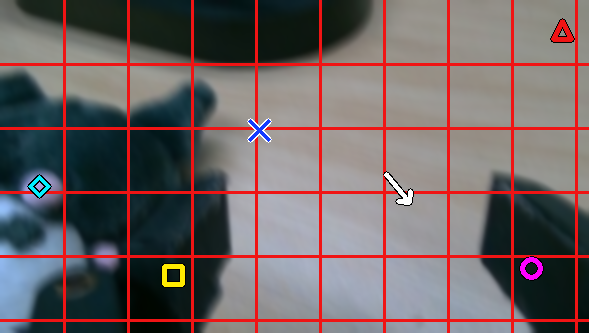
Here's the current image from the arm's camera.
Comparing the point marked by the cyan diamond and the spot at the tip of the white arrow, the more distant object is the spot at the tip of the white arrow.
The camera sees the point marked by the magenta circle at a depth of 3.0 inches.
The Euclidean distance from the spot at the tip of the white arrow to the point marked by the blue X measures 3.2 inches.
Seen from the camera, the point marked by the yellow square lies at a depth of 2.7 inches.
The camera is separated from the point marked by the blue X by 7.6 inches.
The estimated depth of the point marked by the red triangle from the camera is 9.0 inches.
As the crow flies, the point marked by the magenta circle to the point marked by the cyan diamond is 4.9 inches.
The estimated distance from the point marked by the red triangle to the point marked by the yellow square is 10.4 inches.
